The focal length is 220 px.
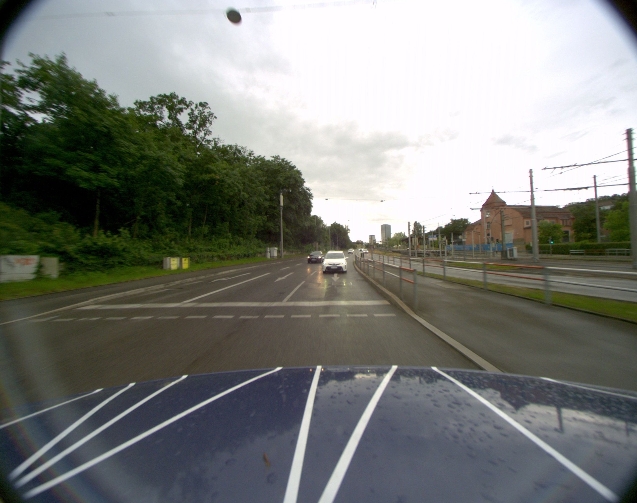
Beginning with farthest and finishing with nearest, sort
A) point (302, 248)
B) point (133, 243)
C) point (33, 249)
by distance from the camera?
point (302, 248)
point (133, 243)
point (33, 249)

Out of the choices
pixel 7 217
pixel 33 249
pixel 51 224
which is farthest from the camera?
pixel 51 224

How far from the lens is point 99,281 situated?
38.0 ft

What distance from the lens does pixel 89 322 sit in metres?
5.95

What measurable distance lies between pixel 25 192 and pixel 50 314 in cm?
1522

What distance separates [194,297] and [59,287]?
269 inches

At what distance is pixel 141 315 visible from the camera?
21.4 ft

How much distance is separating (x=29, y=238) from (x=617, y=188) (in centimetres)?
3524

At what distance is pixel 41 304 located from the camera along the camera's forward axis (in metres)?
7.57

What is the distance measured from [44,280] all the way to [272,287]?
10.7 metres

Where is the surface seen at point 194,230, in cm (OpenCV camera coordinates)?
(-1555, -295, 2785)

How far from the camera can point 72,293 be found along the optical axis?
370 inches

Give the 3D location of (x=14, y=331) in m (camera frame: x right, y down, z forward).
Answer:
(-7.38, 1.87, 5.41)

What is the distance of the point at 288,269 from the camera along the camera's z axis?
69.1 ft

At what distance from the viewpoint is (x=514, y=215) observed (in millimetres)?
61850

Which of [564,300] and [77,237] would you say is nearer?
[564,300]

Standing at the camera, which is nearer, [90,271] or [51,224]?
[90,271]

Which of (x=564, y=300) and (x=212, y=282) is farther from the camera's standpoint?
(x=212, y=282)

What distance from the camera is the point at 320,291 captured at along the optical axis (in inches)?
382

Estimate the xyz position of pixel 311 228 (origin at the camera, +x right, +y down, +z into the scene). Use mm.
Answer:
(-2045, -6521, 57268)

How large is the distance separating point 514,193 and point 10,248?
35657 mm

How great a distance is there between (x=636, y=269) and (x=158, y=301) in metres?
27.0

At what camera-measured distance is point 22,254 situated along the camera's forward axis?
33.1ft
